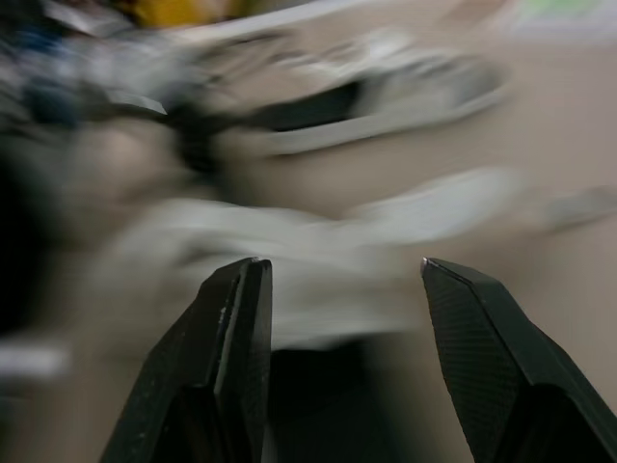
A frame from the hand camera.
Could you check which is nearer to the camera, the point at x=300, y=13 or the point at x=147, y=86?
It's the point at x=147, y=86.
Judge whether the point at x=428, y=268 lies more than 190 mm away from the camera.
No
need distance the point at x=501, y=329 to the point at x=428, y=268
That's roughly 35 mm.
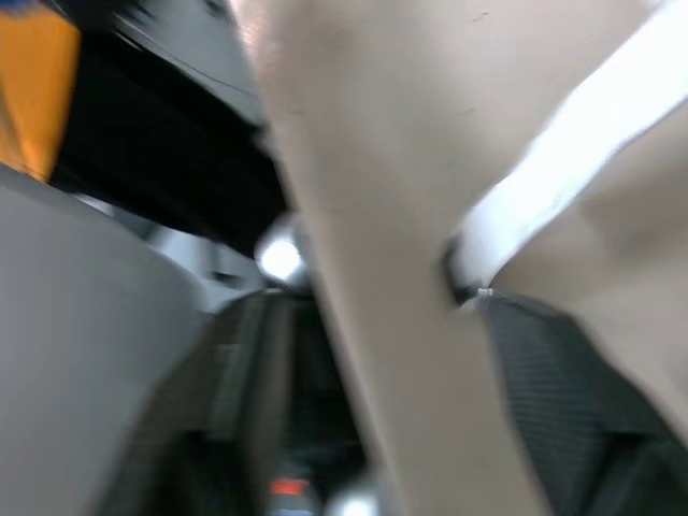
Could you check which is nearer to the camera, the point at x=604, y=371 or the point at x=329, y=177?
It's the point at x=604, y=371.
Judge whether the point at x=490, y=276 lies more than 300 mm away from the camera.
No
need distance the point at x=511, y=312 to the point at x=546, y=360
That's roughly 16 mm.
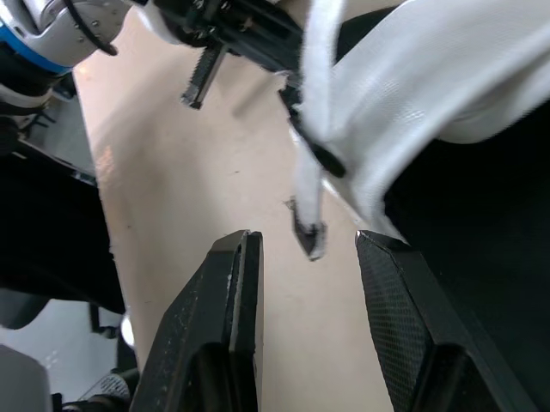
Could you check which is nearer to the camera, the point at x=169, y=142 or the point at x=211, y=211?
It's the point at x=211, y=211.
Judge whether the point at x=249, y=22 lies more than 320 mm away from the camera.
No
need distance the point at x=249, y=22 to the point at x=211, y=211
That's roughly 108 mm.
